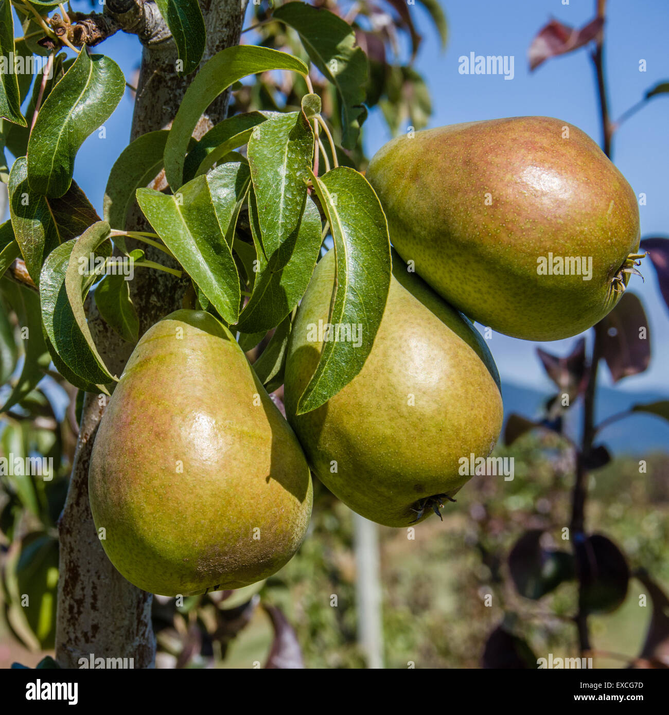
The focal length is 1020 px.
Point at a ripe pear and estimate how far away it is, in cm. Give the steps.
Location: (196, 465)
Endpoints: (177, 313), (211, 589)
Size in pixels = √((211 − 177)² + (589 − 313)²) = 278 px
Physical size ≈ 9.1 cm
Distance = focal length × physical size / size in pixels = 1020 × 9.1 / 278 = 33.4 cm
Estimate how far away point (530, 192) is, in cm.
34.4
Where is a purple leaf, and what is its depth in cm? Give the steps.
Location: (625, 338)
Endpoints: (624, 377), (626, 293)
Size in pixels = √((626 − 624)² + (377 − 293)²) = 84 px
Physical size ≈ 5.1 cm
Distance = focal length × physical size / size in pixels = 1020 × 5.1 / 84 = 61.9 cm
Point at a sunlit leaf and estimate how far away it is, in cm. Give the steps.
Location: (71, 120)
Endpoints: (34, 190), (105, 56)
Size in pixels = √((105 − 34)² + (190 − 56)²) = 152 px
Physical size ≈ 5.2 cm
Distance = focal length × physical size / size in pixels = 1020 × 5.2 / 152 = 34.9 cm
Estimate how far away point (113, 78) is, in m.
0.360
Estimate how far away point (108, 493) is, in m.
0.332
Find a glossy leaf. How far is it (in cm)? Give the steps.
Location: (353, 278)
Endpoints: (335, 394), (361, 175)
Size in pixels = √((361 − 335)² + (394 − 175)²) = 221 px
Physical size ≈ 7.1 cm
Distance = focal length × physical size / size in pixels = 1020 × 7.1 / 221 = 32.8 cm
